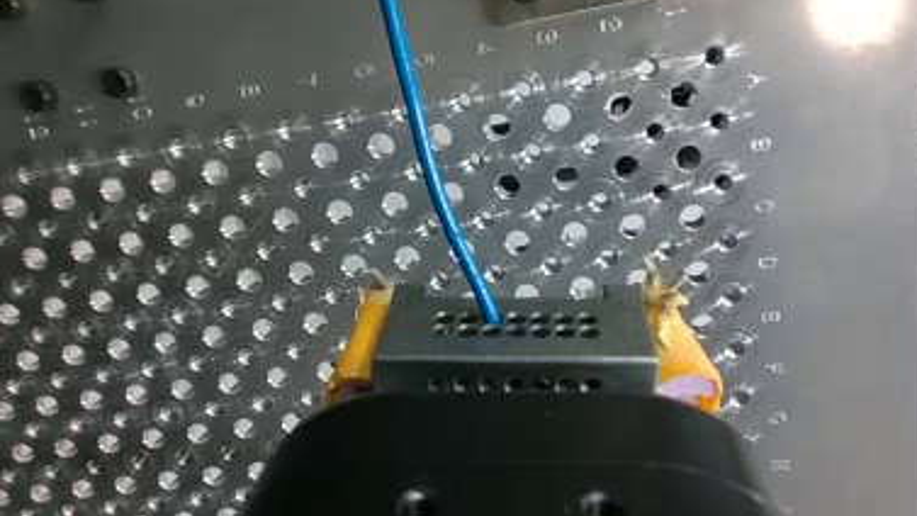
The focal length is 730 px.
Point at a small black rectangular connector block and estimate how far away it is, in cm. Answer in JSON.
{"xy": [570, 344], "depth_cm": 11.0}
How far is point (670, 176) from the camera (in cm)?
26.0
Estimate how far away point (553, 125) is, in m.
0.25
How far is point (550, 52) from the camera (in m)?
0.24
